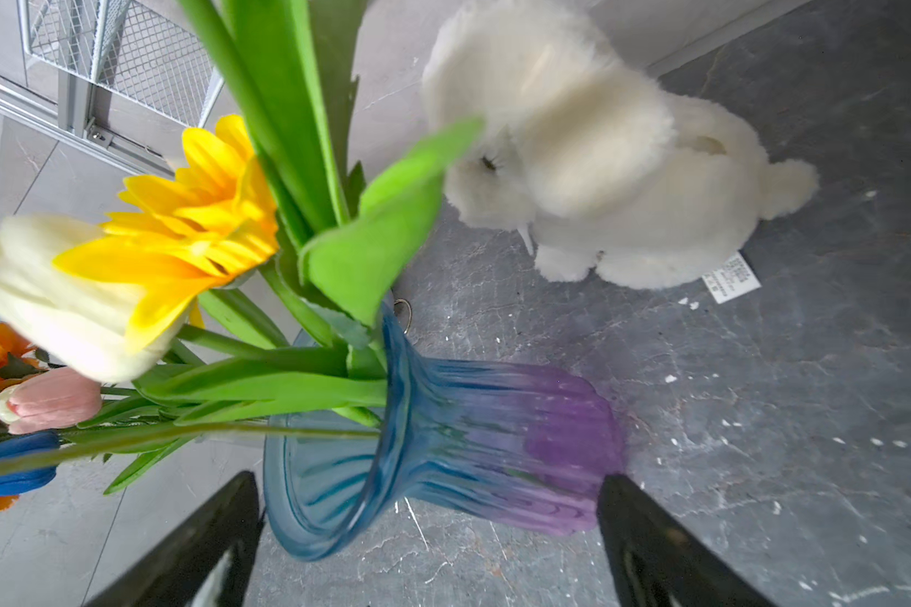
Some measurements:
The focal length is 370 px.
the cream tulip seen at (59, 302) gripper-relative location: 0.082 m to the left / 0.048 m up / 0.006 m forward
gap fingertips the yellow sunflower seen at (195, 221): 0.088 m
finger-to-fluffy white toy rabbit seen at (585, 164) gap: 0.130 m
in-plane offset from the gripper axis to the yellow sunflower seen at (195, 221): 0.060 m to the left / 0.059 m up
